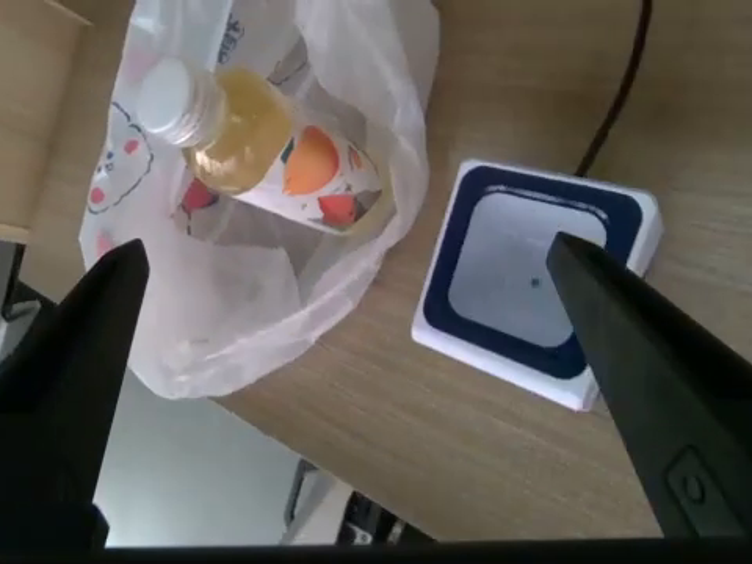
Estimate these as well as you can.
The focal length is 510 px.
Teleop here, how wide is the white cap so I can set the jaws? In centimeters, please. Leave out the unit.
4.1

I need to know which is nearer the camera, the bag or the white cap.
white cap

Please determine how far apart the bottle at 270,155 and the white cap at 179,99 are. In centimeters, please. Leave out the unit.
5.3

